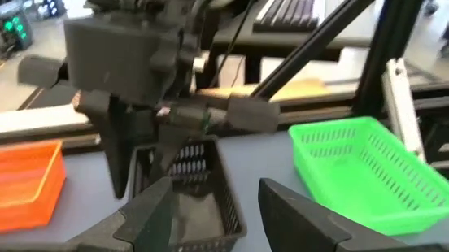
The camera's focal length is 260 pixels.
* **the green basket located at (366, 178) left/right from fingers (centimeters; positive means right):** +21.3
* **the green basket located at (366, 178) ahead of fingertips along the gripper's axis (centimeters):** 20.4
* **the black basket located at (209, 227) forward offset from the fingertips along the gripper's pointing direction (centimeters):** 15.8
